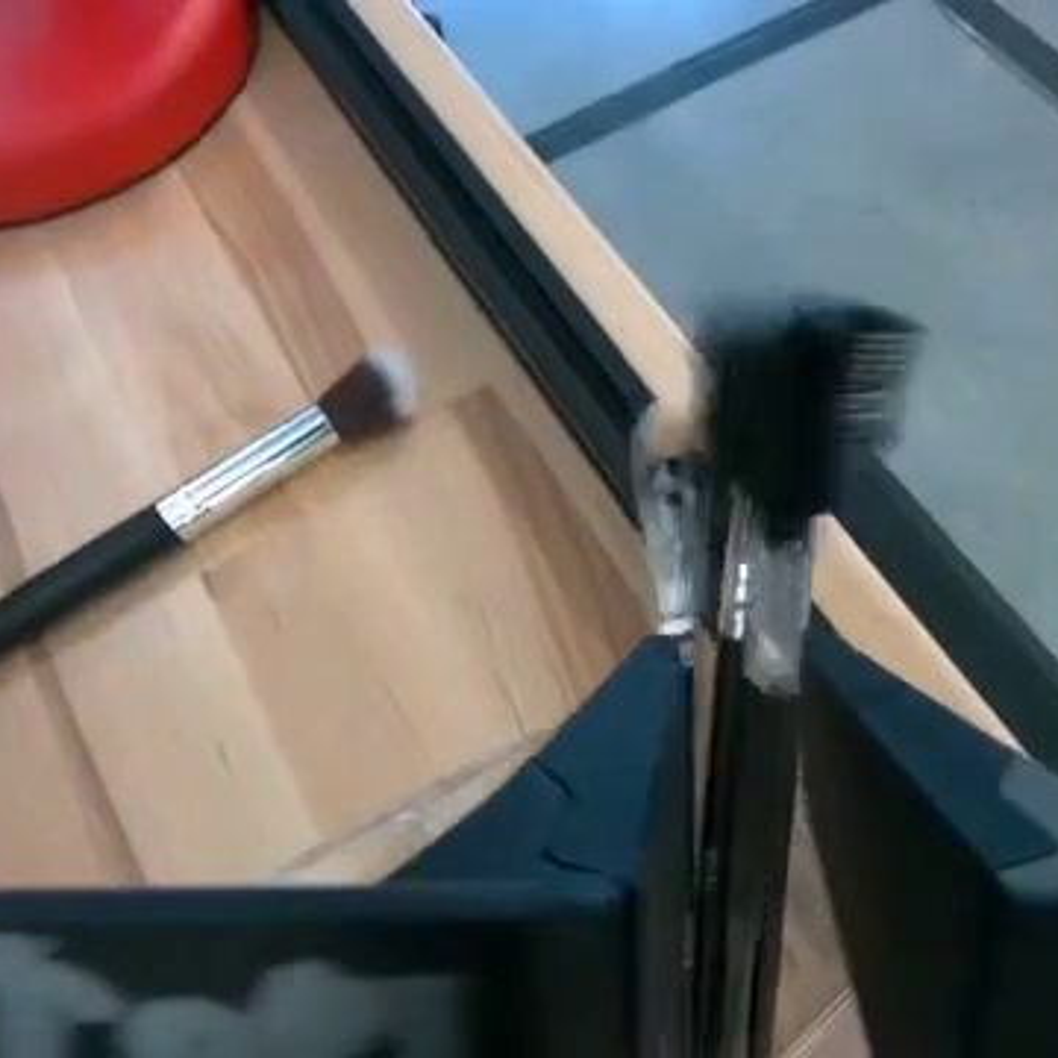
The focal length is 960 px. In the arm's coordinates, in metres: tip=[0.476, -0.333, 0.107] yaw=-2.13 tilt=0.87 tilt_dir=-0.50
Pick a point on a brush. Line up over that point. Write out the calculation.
Brush: at (745, 559)
Going straight down, the gripper lands at: (756, 682)
Error right in the image ≈ -0.001 m
Error up in the image ≈ 0.008 m
Image right, in the arm's axes = (cos(yaw), sin(yaw)) = (cos(-2.13), sin(-2.13)) = (-0.531, -0.848)
Image up, in the arm's axes = (-sin(yaw), cos(yaw)) = (0.848, -0.531)
Move = error right * image right + error up * image up = -0.001 * (-0.531, -0.848) + 0.008 * (0.848, -0.531) = (0.007, -0.003) m
New position = tip + move = (0.476, -0.333) + (0.007, -0.003) = (0.483, -0.336) m
Length of the move = sqrt(0.007^2 + (-0.003)^2) = 0.008 m
Lined up before the move (within 0.02 m)? 0.008 < 0.02, so yes
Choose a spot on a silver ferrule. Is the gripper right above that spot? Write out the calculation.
Silver ferrule: at (677, 559)
Going straight down, the gripper lands at: (756, 682)
Error right in the image ≈ -0.009 m
Error up in the image ≈ 0.012 m
Image right, in the arm's axes = (cos(yaw), sin(yaw)) = (cos(-2.13), sin(-2.13)) = (-0.531, -0.848)
Image up, in the arm's axes = (-sin(yaw), cos(yaw)) = (0.848, -0.531)
Move = error right * image right + error up * image up = -0.009 * (-0.531, -0.848) + 0.012 * (0.848, -0.531) = (0.015, 0.001) m
New position = tip + move = (0.476, -0.333) + (0.015, 0.001) = (0.491, -0.332) m
Length of the move = sqrt(0.015^2 + 0.001^2) = 0.015 m
Lined up (within 0.02 m)? 0.015 < 0.02, so yes
